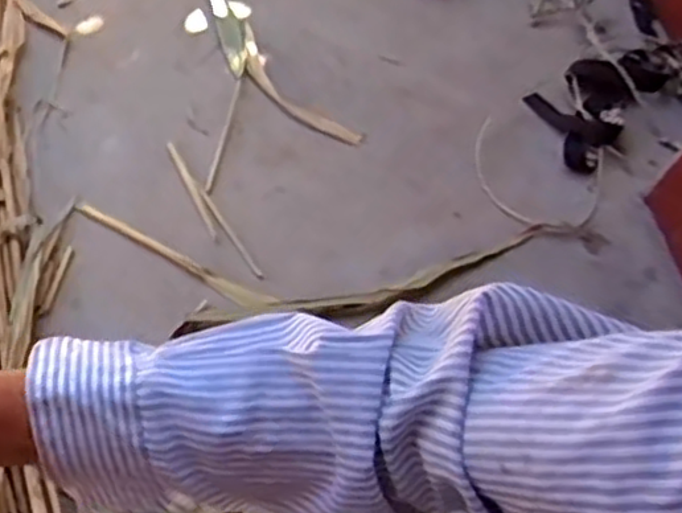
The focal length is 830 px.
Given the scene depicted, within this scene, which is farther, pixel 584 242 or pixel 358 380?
pixel 584 242

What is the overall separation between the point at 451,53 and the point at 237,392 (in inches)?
39.17

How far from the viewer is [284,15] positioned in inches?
52.40

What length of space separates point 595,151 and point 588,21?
26.0cm

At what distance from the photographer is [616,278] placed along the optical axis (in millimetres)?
1123

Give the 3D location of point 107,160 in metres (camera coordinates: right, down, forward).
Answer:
(-0.334, -0.137, 1.169)

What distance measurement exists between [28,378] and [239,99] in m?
0.846

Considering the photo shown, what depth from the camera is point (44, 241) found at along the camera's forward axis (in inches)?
41.93

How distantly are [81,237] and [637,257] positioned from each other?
73.2cm

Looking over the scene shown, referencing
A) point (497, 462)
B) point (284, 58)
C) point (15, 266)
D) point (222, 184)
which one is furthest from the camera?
point (284, 58)

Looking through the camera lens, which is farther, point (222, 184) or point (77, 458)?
point (222, 184)

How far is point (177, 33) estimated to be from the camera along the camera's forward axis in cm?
129.9

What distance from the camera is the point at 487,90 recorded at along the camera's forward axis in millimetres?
1283

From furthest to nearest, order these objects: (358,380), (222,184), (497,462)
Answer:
(222,184) > (358,380) > (497,462)

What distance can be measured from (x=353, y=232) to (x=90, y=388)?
0.730 meters

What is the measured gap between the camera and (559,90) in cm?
128.4

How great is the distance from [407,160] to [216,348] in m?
0.788

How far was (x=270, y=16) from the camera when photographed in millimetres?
1326

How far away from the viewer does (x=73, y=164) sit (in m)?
1.159

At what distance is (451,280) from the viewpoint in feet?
3.525

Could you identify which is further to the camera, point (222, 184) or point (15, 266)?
point (222, 184)

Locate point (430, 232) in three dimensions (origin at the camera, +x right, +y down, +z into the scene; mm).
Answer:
(121, -34, 1156)

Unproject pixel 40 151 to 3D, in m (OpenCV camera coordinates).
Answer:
(-0.431, -0.151, 1.161)
